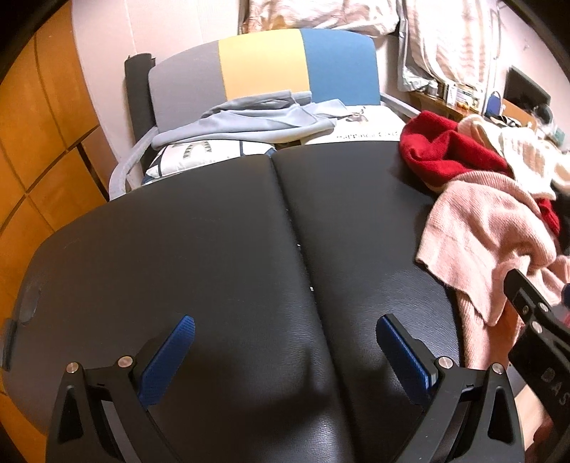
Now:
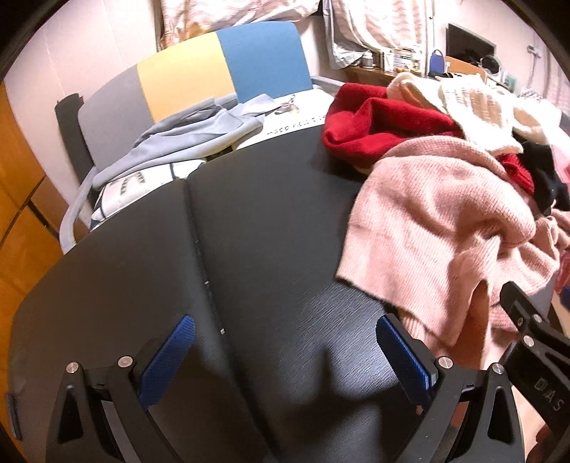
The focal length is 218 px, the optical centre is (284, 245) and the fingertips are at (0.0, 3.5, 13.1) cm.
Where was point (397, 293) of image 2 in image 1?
[458, 280]
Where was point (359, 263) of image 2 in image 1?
[433, 253]
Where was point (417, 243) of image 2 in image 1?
[473, 249]
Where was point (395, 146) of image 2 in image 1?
[463, 173]
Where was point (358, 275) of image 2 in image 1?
[431, 262]
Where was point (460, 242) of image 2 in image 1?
[501, 256]
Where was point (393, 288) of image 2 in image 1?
[455, 276]
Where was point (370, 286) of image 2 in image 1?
[439, 272]
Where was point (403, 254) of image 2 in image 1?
[463, 253]
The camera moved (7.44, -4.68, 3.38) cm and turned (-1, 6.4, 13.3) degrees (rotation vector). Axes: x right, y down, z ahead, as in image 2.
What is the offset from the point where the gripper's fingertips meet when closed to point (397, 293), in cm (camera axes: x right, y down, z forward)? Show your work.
Same point in image 1: (458, 280)
Lens distortion: too large to triangulate
Estimated depth ≈ 16.2 cm
Right of the camera ≈ 9.5 cm
Down from the camera ≈ 4.0 cm
From the fingertips = (right, down, depth) - fingertips = (9.5, 4.0, 16.2) - (0.0, 3.5, 13.1) = (9.5, 0.5, 3.1) cm
Between the fingers? no
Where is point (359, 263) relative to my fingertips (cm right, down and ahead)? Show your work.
Same point in image 1: (433, 253)
Lens distortion: too large to triangulate
Estimated depth ≈ 19.1 cm
Right of the camera ≈ 6.9 cm
Down from the camera ≈ 1.6 cm
From the fingertips = (right, down, depth) - fingertips = (6.9, 1.6, 19.1) - (0.0, 3.5, 13.1) = (6.9, -1.9, 6.0) cm
Between the fingers? no
